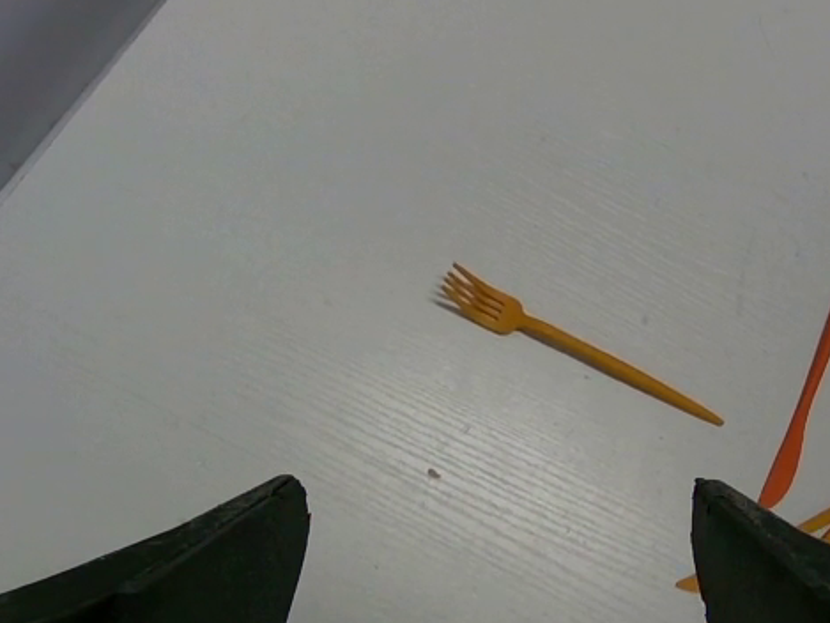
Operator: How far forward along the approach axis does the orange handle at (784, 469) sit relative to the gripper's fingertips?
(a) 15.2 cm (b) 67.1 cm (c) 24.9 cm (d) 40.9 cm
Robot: a
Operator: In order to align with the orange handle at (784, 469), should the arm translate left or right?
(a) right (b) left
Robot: a
